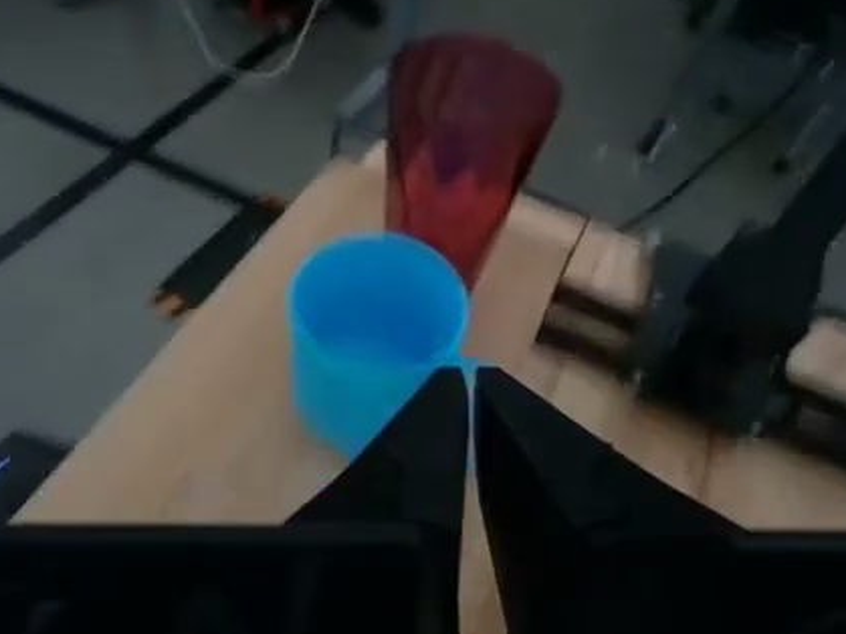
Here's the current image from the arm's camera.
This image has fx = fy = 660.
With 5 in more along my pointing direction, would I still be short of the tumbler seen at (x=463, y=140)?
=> yes
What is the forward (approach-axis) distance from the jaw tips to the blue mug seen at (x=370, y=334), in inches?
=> Roughly 9.7 in.
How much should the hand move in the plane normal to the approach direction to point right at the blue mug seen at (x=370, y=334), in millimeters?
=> Move 38 mm left and 95 mm down.
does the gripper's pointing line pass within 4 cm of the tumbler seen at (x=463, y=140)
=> yes
